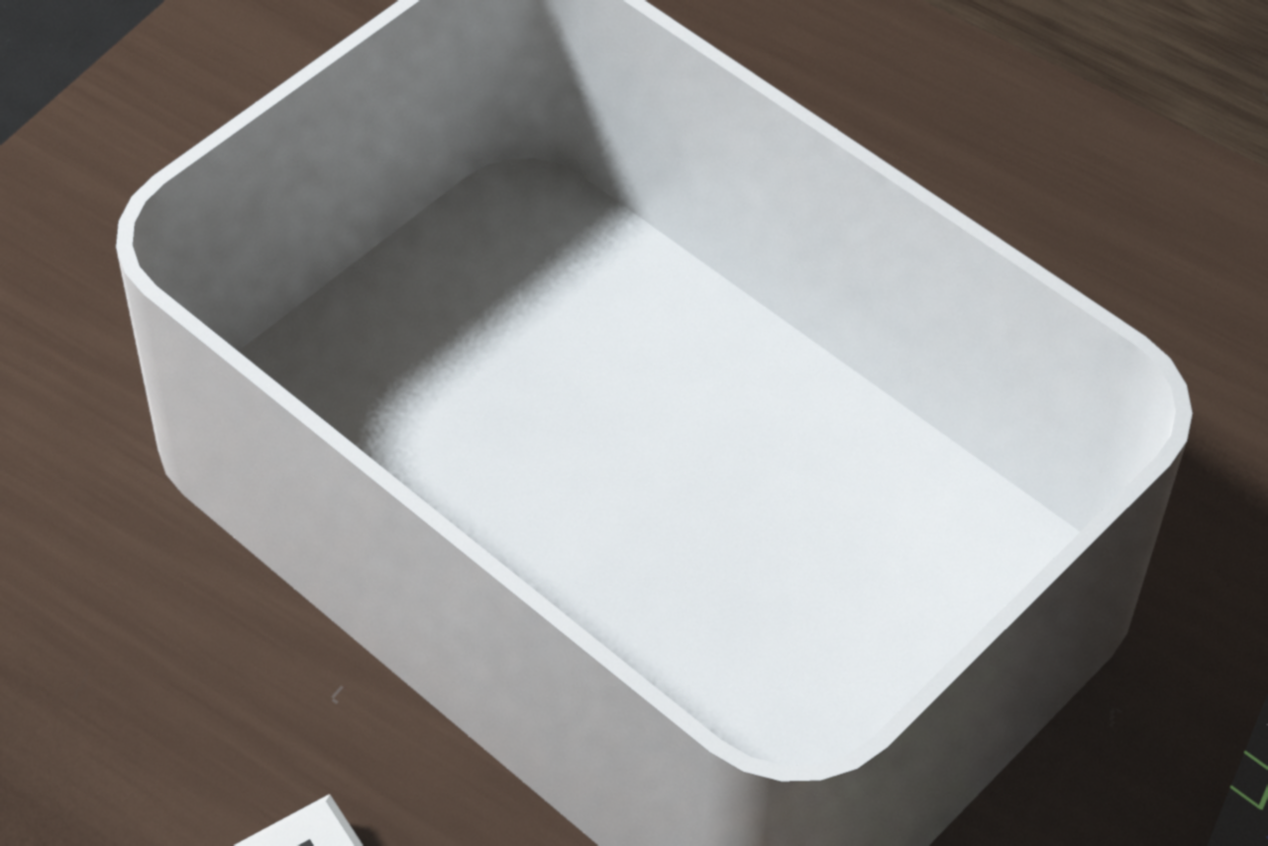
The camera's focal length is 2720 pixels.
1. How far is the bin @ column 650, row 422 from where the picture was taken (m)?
0.646
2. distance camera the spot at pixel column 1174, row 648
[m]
0.614
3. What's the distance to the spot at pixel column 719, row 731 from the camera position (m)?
0.596
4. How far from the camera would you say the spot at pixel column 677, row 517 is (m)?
0.629
